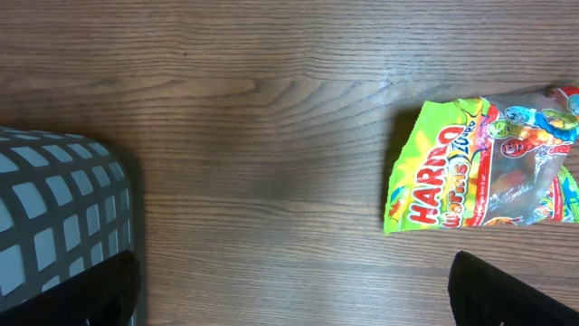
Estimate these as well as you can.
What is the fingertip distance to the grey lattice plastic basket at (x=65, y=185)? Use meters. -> around 0.185 meters
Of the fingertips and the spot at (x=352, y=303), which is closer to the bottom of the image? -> the spot at (x=352, y=303)
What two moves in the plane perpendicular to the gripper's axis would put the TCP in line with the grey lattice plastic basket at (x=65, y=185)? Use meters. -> left by 0.153 meters; down by 0.029 meters
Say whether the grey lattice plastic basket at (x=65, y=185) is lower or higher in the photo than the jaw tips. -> higher
